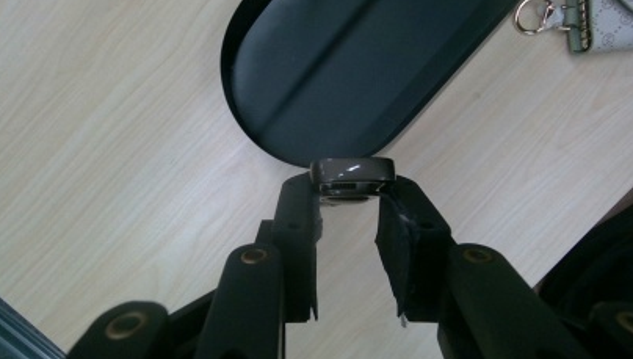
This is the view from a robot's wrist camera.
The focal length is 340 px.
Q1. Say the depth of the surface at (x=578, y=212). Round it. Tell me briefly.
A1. Relative to the camera, the surface at (x=578, y=212) sits at a depth of 29cm.

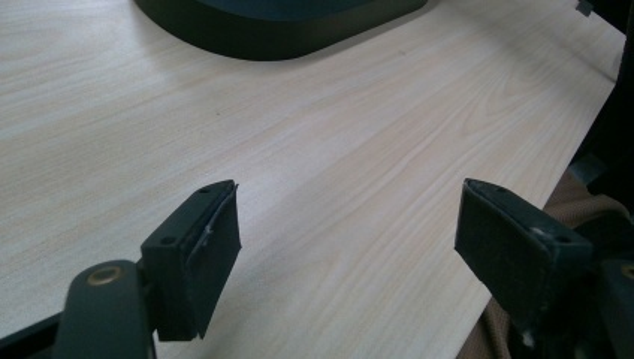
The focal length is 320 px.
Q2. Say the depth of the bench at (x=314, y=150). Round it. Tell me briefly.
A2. Relative to the camera, the bench at (x=314, y=150) sits at a depth of 18cm.

